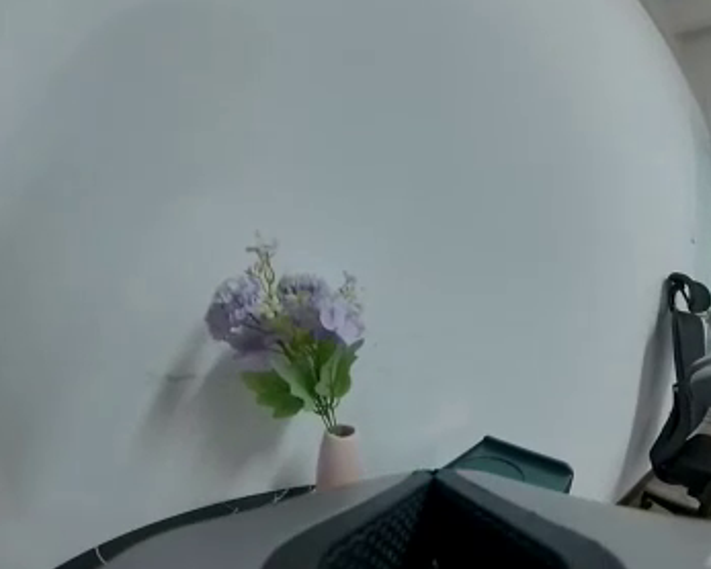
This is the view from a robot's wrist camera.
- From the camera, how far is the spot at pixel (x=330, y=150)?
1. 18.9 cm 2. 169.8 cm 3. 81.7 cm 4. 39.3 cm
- 4
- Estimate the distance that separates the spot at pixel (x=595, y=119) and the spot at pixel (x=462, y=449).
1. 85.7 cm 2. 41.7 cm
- 1
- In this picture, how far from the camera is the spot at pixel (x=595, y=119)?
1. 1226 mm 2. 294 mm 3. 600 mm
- 3
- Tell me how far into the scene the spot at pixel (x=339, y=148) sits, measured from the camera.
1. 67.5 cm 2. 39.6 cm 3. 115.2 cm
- 2
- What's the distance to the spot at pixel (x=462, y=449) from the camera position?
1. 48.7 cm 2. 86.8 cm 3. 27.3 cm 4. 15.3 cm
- 1
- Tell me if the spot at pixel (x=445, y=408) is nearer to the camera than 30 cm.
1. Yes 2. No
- 2
